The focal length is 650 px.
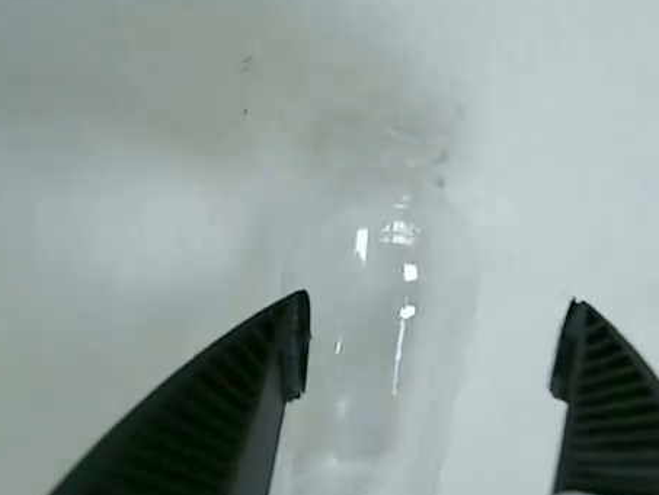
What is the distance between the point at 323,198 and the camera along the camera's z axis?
153 millimetres

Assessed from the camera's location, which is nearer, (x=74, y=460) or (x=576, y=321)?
(x=576, y=321)

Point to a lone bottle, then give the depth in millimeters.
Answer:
(378, 382), 173 millimeters

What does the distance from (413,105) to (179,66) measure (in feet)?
0.168

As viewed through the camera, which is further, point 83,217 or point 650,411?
point 83,217

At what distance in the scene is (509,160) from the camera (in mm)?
148

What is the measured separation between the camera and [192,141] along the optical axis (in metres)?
0.149

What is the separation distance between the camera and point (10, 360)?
17.4 centimetres

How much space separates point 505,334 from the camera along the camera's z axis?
0.166 metres

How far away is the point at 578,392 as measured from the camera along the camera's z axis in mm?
101

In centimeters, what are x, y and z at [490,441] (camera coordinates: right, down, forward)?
(4.5, 5.4, 18.0)

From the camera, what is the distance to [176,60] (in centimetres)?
14.2

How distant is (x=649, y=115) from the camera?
143 millimetres

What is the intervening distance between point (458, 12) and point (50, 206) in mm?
102

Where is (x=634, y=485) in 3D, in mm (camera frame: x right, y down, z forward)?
(39, 30, 82)

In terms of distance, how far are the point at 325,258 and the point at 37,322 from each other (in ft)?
0.243

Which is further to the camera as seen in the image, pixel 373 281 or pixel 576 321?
pixel 373 281

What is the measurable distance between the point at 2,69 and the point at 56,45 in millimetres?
13
